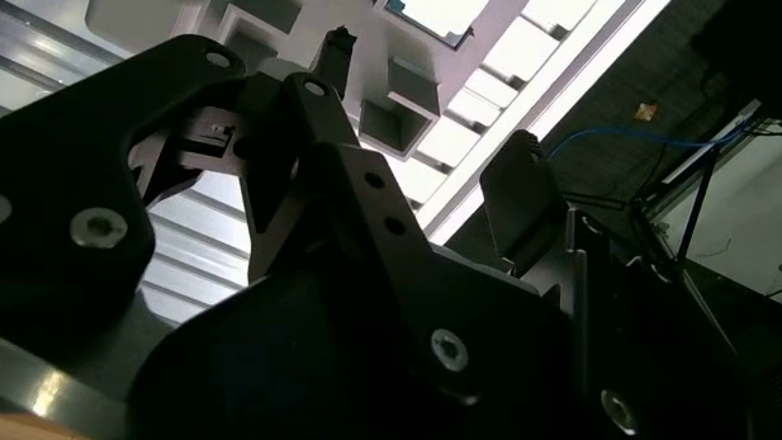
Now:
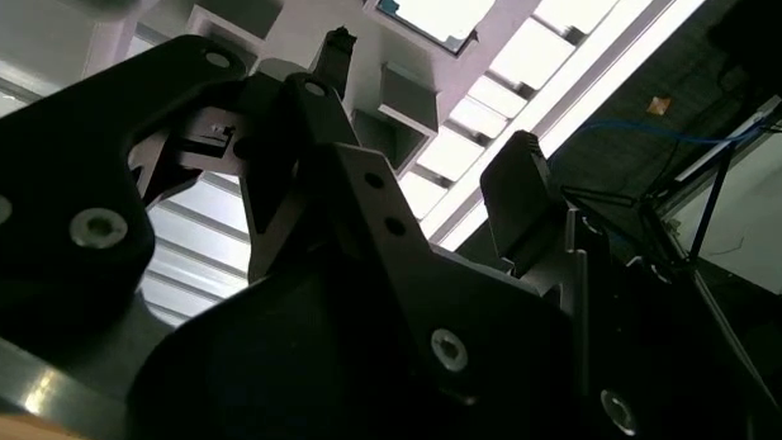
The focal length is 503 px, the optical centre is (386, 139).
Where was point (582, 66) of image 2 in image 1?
[565, 60]
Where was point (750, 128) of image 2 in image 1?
[733, 131]
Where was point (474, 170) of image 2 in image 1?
[471, 157]
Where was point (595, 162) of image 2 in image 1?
[585, 168]
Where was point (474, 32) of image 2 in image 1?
[471, 28]
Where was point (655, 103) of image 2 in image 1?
[642, 109]
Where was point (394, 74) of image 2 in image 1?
[400, 67]
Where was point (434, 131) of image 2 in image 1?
[436, 116]
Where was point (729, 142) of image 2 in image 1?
[713, 145]
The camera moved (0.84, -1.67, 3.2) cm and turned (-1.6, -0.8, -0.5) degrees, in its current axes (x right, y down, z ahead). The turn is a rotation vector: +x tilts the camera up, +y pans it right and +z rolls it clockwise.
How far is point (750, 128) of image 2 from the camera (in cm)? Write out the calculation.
Same point in image 1: (733, 131)
Lens distortion: small
Without the rotation = (733, 131) rotated by (1.6, 0.8, 0.5) degrees = (744, 120)
Disparity in y = 120 - 128 = -8 px, too small to triangulate
Depth by eye ≈ 96.0 cm
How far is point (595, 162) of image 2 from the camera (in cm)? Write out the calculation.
Same point in image 1: (585, 168)
Lens distortion: small
Without the rotation = (585, 168) rotated by (1.6, 0.8, 0.5) degrees = (593, 156)
Disparity in y = 156 - 162 = -6 px, too small to triangulate
Depth by eye ≈ 132.8 cm
